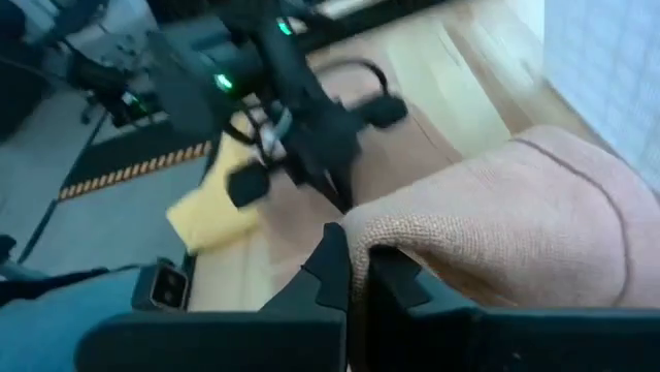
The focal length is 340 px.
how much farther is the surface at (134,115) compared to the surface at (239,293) 33.1 centimeters.
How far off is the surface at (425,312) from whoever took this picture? 5.7 centimeters.
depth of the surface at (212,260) 40.0 centimeters.
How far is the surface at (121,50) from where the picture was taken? 315.9 centimeters.
